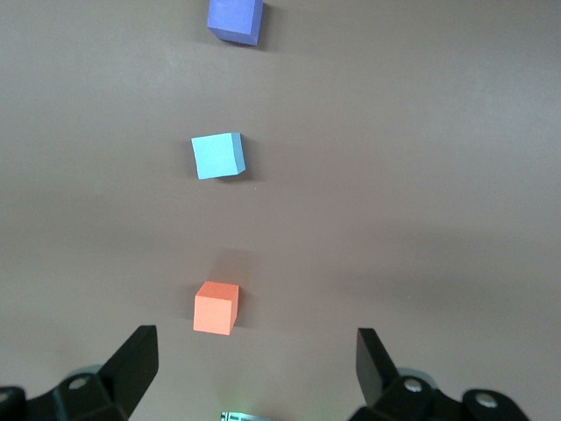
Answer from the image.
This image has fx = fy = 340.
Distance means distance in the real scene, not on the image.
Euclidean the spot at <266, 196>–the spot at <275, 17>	26.7 cm
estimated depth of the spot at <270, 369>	62.7 cm
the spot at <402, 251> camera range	56.0 cm
